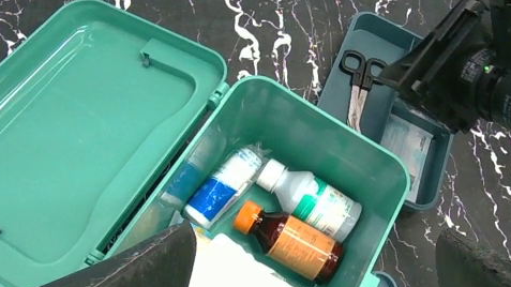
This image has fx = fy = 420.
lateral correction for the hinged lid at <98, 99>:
left
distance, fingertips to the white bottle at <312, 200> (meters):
0.236
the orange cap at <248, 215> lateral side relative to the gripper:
left
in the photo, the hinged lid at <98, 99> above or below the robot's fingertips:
above
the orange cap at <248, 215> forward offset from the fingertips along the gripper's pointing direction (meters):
0.135
